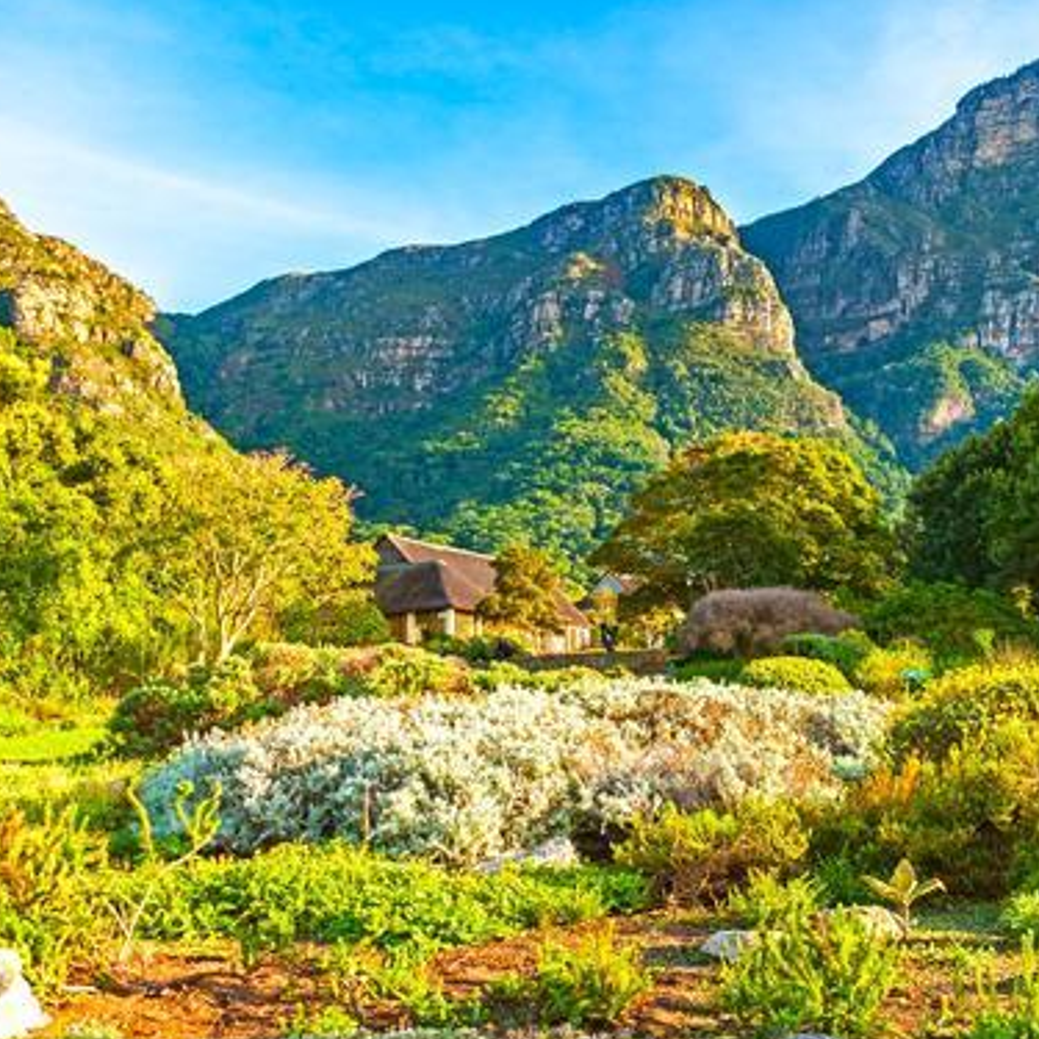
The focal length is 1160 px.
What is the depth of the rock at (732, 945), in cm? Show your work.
Endpoints: (700, 946), (753, 946)
Real span: about 25.5 cm
Apparent span = 753 - 700 = 53 px
Depth = focal length * real span / apparent span = 1160 * 25.5 / 53 = 558.1 cm
